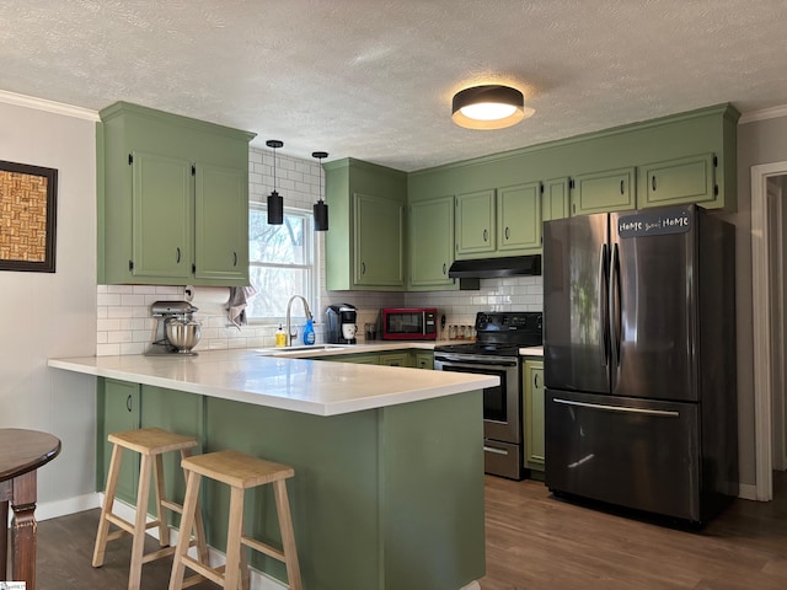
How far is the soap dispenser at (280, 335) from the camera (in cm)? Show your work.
Endpoints: (280, 324), (281, 347)
Physical span: about 17.7 cm
Span in the image = sqrt((281 - 280)^2 + (347 - 324)^2) = 23 px
Focal length: about 610 px
Depth = focal length * physical span / span in the image = 610 * 17.7 / 23 = 469.4 cm
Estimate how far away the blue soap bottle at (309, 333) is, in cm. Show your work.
Endpoints: (309, 318), (309, 345)
Physical span: about 21.5 cm
Span in the image = 345 - 318 = 27 px
Depth = focal length * physical span / span in the image = 610 * 21.5 / 27 = 485.7 cm
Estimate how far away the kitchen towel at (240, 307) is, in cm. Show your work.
Endpoints: (249, 285), (238, 329)
Physical span: about 32.0 cm
Span in the image = sqrt((249 - 238)^2 + (329 - 285)^2) = 45 px
Depth = focal length * physical span / span in the image = 610 * 32.0 / 45 = 433.8 cm
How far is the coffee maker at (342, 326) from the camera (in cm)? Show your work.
Endpoints: (340, 304), (340, 344)
Physical span: about 32.2 cm
Span in the image = 344 - 304 = 40 px
Depth = focal length * physical span / span in the image = 610 * 32.2 / 40 = 491.1 cm
